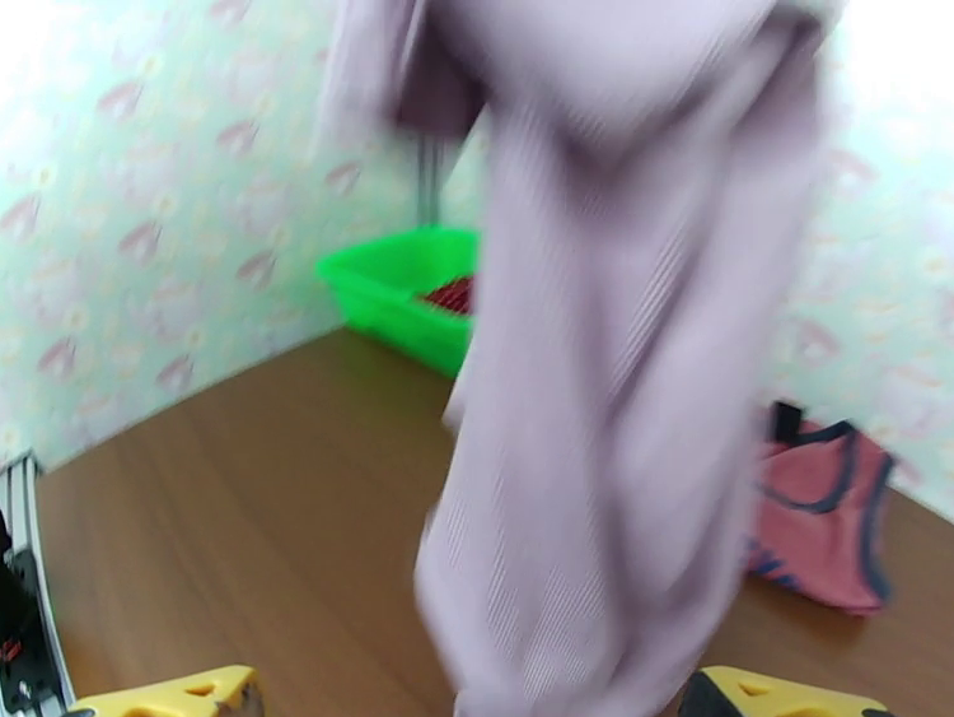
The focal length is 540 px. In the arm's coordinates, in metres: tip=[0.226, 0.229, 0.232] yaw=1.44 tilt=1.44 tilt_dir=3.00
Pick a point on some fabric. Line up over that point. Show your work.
Fabric: pixel (815, 541)
Where the gripper would land: below the image
Offset right in the image ≈ 0.269 m
Offset up in the image ≈ 0.200 m
Image right, in the arm's axes = (cos(yaw), sin(yaw)) = (cos(1.44), sin(1.44)) = (0.130, 0.991)
Image up, in the arm's axes = (-sin(yaw), cos(yaw)) = (-0.991, 0.130)
Move = offset right · image right + offset up · image up = 0.269 · (0.130, 0.991) + 0.200 · (-0.991, 0.130) = (-0.163, 0.293) m
Target = tip + move = (0.226, 0.229) + (-0.163, 0.293) = (0.063, 0.522) m
Distance to move = √((-0.163)² + 0.293²) = 0.335 m
Already lined up (within 0.02 m)? 0.335 ≥ 0.02, so no
